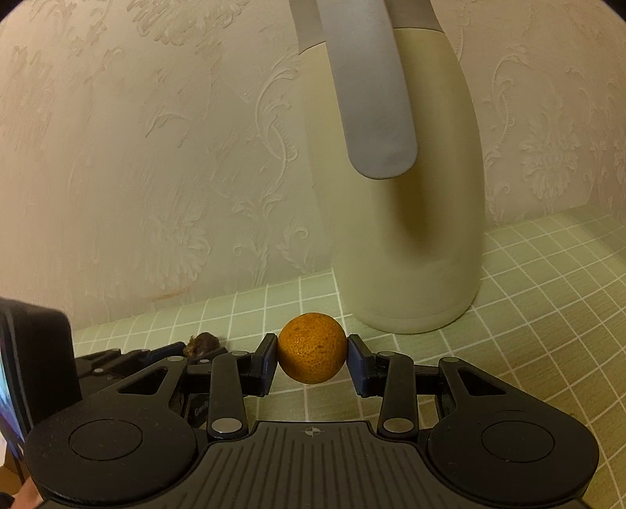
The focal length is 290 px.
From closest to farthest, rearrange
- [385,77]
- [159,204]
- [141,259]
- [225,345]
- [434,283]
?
1. [385,77]
2. [434,283]
3. [225,345]
4. [159,204]
5. [141,259]

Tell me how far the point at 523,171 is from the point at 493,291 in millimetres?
189

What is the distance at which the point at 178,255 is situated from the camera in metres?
0.333

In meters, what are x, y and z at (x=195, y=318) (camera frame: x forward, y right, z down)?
(0.311, -0.132, 0.056)

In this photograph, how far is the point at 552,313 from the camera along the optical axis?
18.6 cm

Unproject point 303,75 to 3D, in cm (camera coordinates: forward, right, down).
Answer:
(15.8, -0.5, -12.3)

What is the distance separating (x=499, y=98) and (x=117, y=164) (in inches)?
17.53

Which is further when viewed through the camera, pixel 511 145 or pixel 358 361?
pixel 511 145

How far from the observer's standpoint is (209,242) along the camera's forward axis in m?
0.326

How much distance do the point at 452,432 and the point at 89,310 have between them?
506mm

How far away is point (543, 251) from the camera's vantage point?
0.248m

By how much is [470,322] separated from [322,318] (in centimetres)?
14.8

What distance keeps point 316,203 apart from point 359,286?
0.124 m

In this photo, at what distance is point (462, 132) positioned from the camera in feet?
0.492

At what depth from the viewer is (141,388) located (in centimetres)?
7.2

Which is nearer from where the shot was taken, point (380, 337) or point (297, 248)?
point (380, 337)

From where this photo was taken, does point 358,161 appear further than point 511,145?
No

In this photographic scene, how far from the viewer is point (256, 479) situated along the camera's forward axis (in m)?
0.042

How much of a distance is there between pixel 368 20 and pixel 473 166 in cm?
12.1

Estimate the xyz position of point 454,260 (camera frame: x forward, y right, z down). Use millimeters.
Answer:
(187, 99, -6)

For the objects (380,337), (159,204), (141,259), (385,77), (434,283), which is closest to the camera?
(385,77)

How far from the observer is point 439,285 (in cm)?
19.4

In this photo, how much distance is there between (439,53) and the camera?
12.5 centimetres
